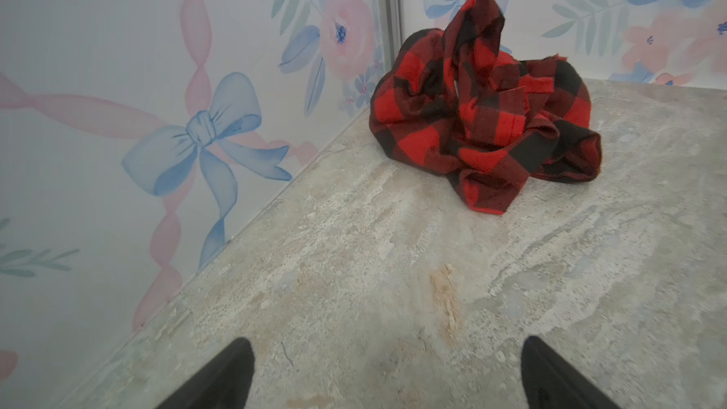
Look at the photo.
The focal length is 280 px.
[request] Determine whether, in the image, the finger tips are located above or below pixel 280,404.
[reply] above
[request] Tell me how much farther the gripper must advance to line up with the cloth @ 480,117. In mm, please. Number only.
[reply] 192
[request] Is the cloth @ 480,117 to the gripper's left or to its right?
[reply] right
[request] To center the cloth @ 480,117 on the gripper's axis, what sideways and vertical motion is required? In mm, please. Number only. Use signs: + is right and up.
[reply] 86, 30
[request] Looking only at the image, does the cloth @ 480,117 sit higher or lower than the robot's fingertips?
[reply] higher
